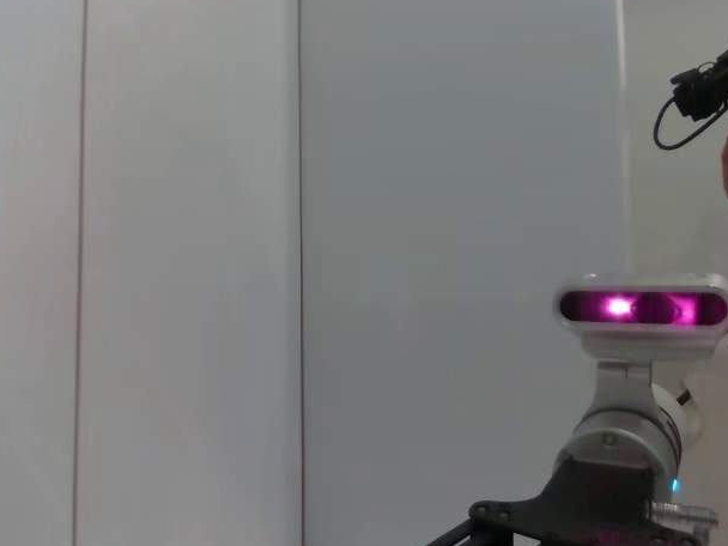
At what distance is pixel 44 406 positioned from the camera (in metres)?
0.504

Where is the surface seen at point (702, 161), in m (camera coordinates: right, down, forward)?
(0.667, -0.221, 1.456)

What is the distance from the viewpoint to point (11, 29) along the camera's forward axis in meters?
0.499

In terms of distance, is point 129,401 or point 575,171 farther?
point 575,171

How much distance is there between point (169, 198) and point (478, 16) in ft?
1.324

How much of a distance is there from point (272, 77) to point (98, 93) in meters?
0.280

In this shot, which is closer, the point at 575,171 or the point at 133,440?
the point at 133,440

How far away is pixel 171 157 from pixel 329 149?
252mm

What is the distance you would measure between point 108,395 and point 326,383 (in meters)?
0.332

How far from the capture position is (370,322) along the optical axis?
0.840 m

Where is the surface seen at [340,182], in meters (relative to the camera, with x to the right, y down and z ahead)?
(-0.027, -0.107, 0.858)

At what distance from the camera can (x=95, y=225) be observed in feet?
1.845

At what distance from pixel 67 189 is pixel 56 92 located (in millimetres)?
71

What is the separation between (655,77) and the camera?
4.980ft

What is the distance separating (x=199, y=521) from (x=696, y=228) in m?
1.161

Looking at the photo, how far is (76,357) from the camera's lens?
1.752 ft

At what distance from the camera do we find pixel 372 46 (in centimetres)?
85.1

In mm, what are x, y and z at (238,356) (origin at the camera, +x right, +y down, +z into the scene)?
(-126, 84, 735)

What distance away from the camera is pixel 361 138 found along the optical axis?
2.796ft

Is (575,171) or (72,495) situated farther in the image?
(575,171)

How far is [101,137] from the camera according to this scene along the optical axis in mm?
575
